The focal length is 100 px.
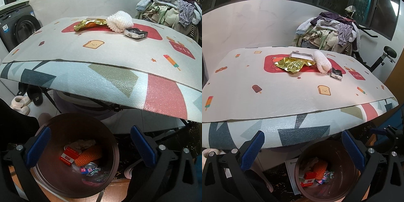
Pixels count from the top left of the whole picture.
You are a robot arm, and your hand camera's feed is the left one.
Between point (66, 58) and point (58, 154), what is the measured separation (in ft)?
1.236

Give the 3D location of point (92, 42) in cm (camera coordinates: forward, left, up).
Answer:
(21.2, 1.8, 14.0)

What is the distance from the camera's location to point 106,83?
148 mm

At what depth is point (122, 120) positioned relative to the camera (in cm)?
63.5

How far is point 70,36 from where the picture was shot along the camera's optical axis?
0.834 ft

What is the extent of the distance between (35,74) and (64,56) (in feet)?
0.243

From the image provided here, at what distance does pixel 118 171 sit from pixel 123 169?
28mm

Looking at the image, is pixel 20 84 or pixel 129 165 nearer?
pixel 129 165

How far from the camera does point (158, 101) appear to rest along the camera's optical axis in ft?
0.425

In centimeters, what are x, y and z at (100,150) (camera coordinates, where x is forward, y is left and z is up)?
(37.7, -0.5, -20.7)

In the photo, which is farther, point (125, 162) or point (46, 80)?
point (125, 162)

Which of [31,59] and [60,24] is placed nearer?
[31,59]

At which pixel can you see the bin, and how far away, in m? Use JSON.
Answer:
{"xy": [113, 157], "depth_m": 0.227}

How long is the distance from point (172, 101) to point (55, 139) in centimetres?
38.5

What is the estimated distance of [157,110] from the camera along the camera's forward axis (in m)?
0.126

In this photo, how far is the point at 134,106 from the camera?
13.4 centimetres

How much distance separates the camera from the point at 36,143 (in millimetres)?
69

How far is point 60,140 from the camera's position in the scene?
1.173 feet
